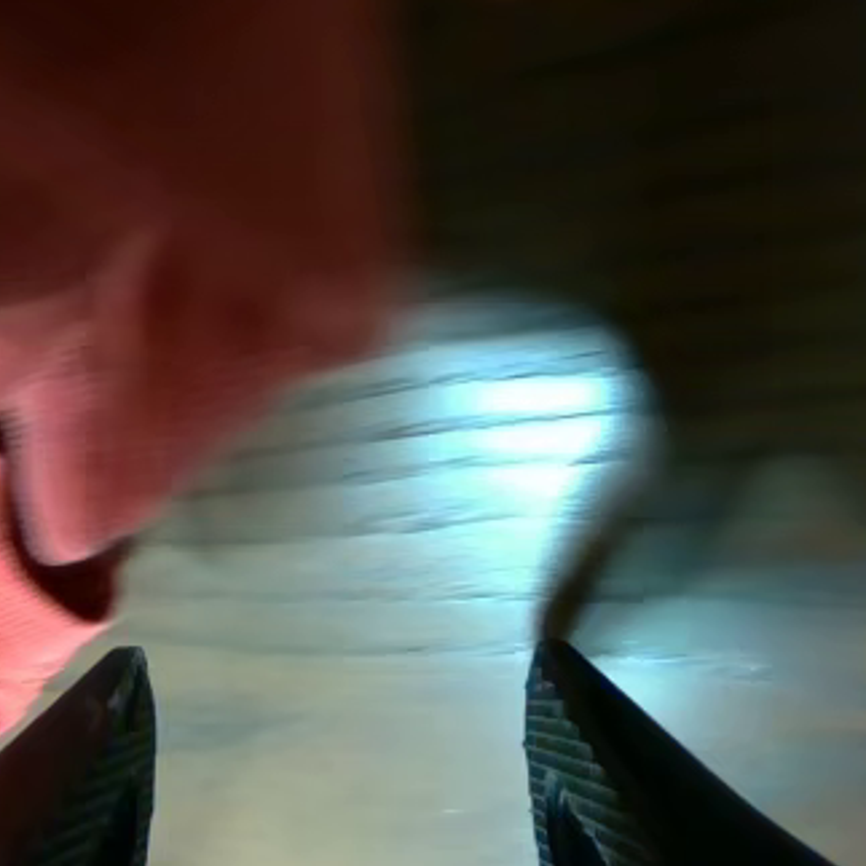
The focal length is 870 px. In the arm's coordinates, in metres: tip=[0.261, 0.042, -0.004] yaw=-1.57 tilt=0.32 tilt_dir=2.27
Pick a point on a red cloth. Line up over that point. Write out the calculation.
Red cloth: pixel (17, 172)
Spot straight below the gripper: (357, 633)
Offset right in the picture ≈ -0.025 m
Offset up in the picture ≈ 0.059 m
Picture right, in the arm's axes = (cos(yaw), sin(yaw)) = (cos(-1.57), sin(-1.57)) = (0.001, -1.000)
Picture up, in the arm's axes = (-sin(yaw), cos(yaw)) = (1.000, 0.001)
Move = offset right × picture right + offset up × picture up = -0.025 × (0.001, -1.000) + 0.059 × (1.000, 0.001) = (0.059, 0.025) m
New position = tip + move = (0.261, 0.042) + (0.059, 0.025) = (0.320, 0.067) m
Length of the move = √(0.059² + 0.025²) = 0.064 m
Lined up before the move (within 0.02 m)? 0.064 ≥ 0.02, so no
